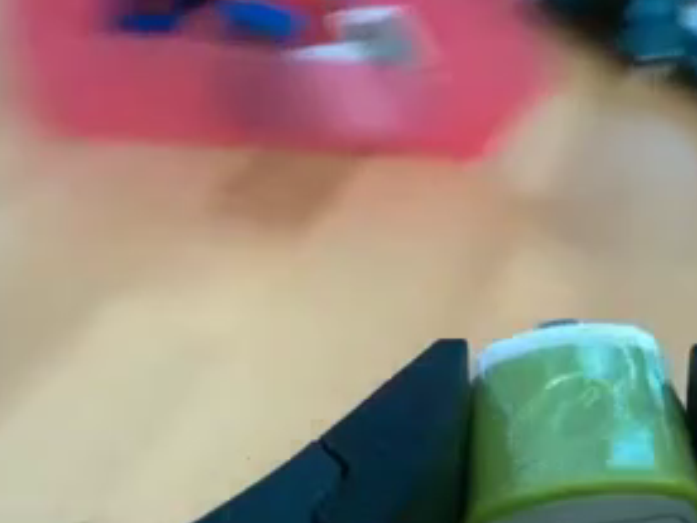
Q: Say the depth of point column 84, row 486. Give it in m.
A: 0.306 meters
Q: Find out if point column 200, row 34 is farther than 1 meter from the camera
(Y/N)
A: N
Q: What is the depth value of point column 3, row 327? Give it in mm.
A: 334 millimeters
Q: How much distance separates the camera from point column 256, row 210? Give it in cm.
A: 39.8 centimeters
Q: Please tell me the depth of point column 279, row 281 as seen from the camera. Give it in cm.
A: 37.8 centimeters
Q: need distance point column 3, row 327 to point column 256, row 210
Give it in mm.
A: 117 millimeters
